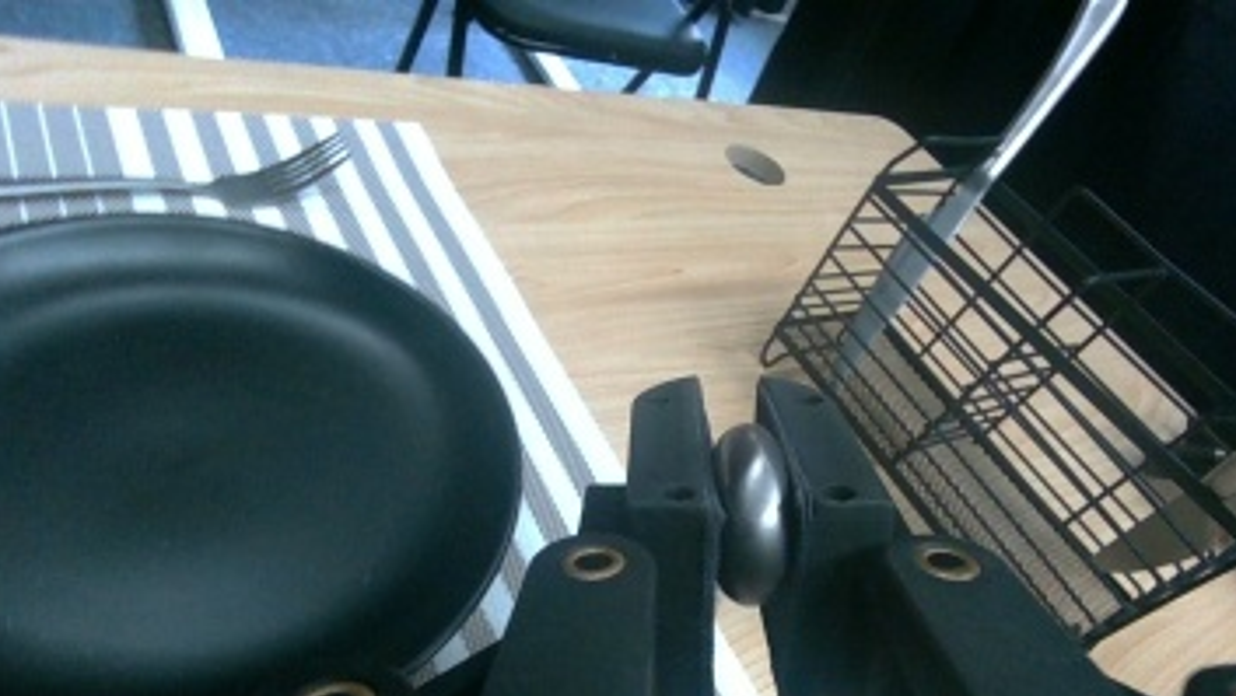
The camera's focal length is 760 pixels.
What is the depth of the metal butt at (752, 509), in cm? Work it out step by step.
Actual size: about 2.1 cm
Edges: (750, 424), (756, 602)
Size in the image = sqrt((756 - 750)^2 + (602 - 424)^2) = 178 px
Depth = focal length * actual size / size in the image = 760 * 2.1 / 178 = 9.0 cm
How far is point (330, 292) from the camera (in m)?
0.308
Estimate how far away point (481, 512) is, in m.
0.267
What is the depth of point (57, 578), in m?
0.217
